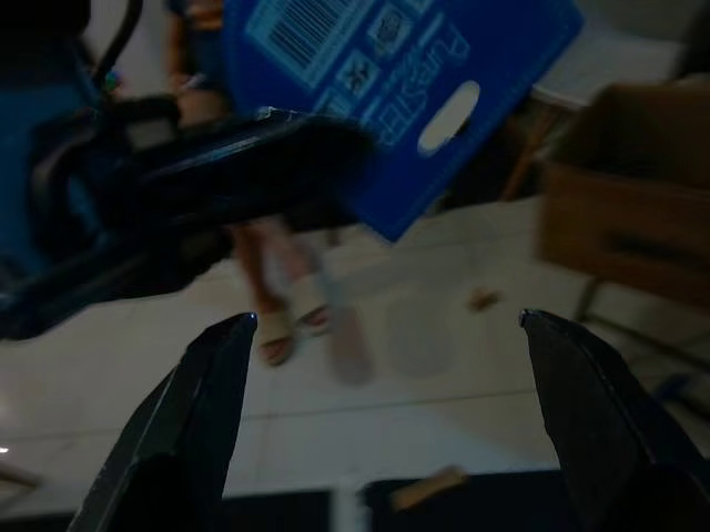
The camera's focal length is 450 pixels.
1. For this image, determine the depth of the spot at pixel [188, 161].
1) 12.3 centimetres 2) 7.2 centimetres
1) 12.3 centimetres
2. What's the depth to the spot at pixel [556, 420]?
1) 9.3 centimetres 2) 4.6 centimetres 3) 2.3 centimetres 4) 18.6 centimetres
1) 9.3 centimetres
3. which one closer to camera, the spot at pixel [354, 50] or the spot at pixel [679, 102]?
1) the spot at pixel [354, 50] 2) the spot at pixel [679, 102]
1) the spot at pixel [354, 50]
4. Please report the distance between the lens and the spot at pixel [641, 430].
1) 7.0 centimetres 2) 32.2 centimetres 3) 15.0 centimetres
1) 7.0 centimetres
